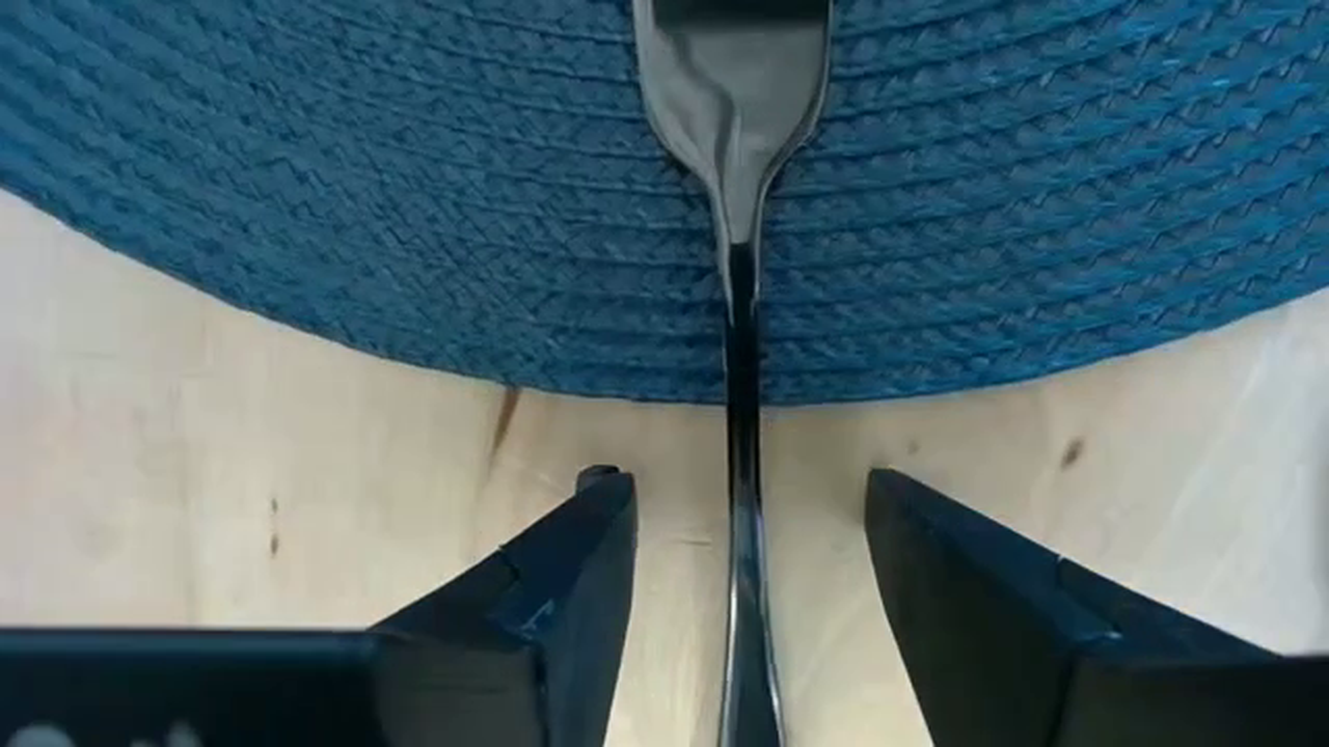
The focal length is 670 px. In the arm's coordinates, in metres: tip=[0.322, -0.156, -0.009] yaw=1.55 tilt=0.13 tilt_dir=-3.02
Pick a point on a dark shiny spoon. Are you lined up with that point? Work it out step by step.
Dark shiny spoon: pixel (731, 52)
Spot straight below the gripper: (732, 496)
Gap right in the image ≈ -0.001 m
Gap up in the image ≈ 0.066 m
Image right, in the arm's axes = (cos(yaw), sin(yaw)) = (cos(1.55), sin(1.55)) = (0.021, 1.000)
Image up, in the arm's axes = (-sin(yaw), cos(yaw)) = (-1.000, 0.021)
Move = gap right × image right + gap up × image up = -0.001 × (0.021, 1.000) + 0.066 × (-1.000, 0.021) = (-0.066, 0.000) m
Goal = tip + move = (0.322, -0.156) + (-0.066, 0.000) = (0.256, -0.156) m
Distance to move = √((-0.066)² + 0.000²) = 0.066 m
Lined up (within 0.02 m)? 0.066 ≥ 0.02, so no
